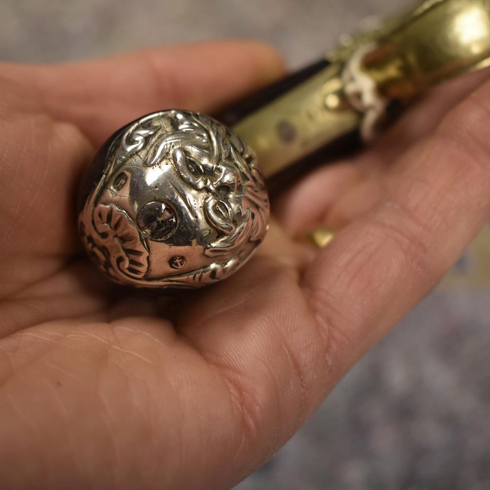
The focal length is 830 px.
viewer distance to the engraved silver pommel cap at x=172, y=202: 14.0 cm
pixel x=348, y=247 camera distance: 15.4 cm
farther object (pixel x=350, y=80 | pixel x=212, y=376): Pixel x=350, y=80
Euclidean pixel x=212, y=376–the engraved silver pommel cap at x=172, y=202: 3.0 cm
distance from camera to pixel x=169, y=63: 18.7 cm
